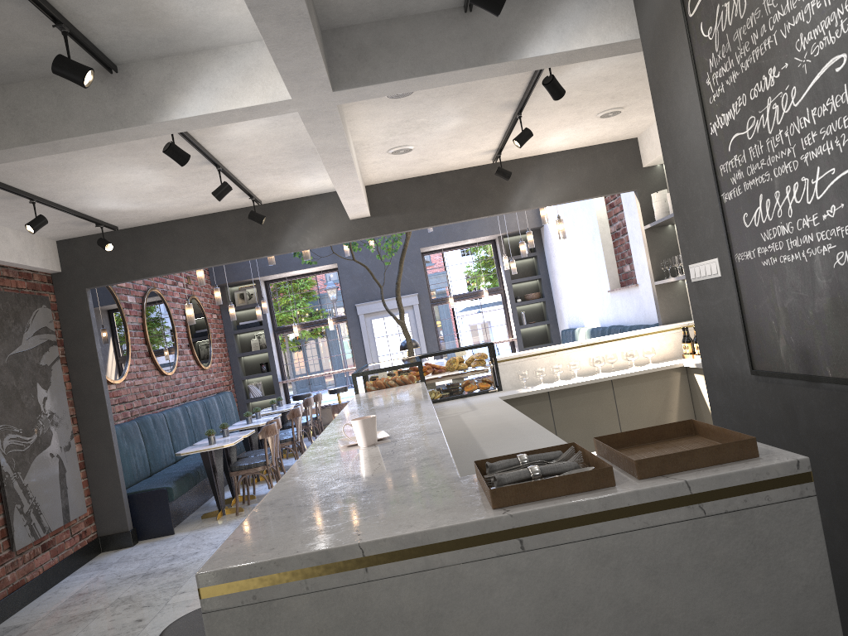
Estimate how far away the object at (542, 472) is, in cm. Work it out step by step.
Edges: (492, 481), (580, 463)
Physical span ≈ 18.3 cm
Apparent span = sqrt((580 - 492)^2 + (481 - 463)^2) = 90 px
Focal length ≈ 730 px
Depth = focal length * physical span / apparent span = 730 * 18.3 / 90 = 148.4 cm
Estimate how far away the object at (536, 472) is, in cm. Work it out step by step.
Edges: (494, 478), (576, 462)
Physical span ≈ 17.6 cm
Apparent span = sqrt((576 - 494)^2 + (478 - 462)^2) = 84 px
Depth = focal length * physical span / apparent span = 730 * 17.6 / 84 = 153.0 cm
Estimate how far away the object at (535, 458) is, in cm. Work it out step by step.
Edges: (485, 467), (575, 450)
Physical span ≈ 19.5 cm
Apparent span = sqrt((575 - 485)^2 + (467 - 450)^2) = 92 px
Depth = focal length * physical span / apparent span = 730 * 19.5 / 92 = 154.7 cm
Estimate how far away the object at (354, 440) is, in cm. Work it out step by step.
Edges: (344, 423), (388, 438)
Physical span ≈ 16.2 cm
Apparent span = sqrt((388 - 344)^2 + (438 - 423)^2) = 46 px
Depth = focal length * physical span / apparent span = 730 * 16.2 / 46 = 257.1 cm
